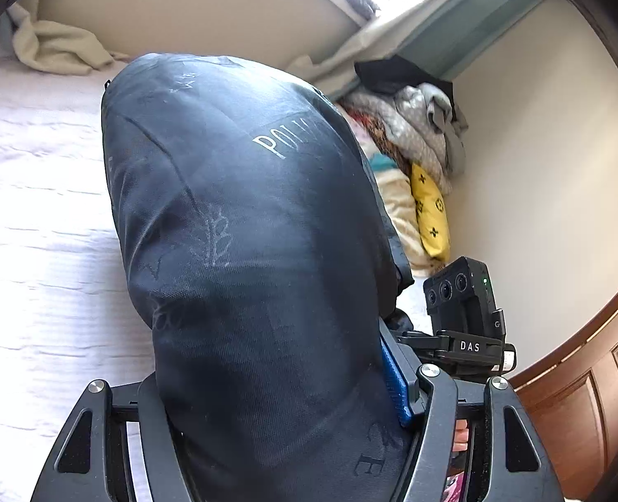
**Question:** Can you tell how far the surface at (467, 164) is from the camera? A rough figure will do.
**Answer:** 85 centimetres.

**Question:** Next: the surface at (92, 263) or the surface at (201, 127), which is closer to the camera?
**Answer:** The surface at (201, 127).

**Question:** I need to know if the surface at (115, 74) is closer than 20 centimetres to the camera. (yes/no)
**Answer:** No.

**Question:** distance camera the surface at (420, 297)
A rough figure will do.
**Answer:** 63 centimetres.

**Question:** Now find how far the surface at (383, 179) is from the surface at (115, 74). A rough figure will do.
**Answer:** 80 centimetres.

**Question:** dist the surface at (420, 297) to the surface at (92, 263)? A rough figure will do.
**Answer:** 69 centimetres.

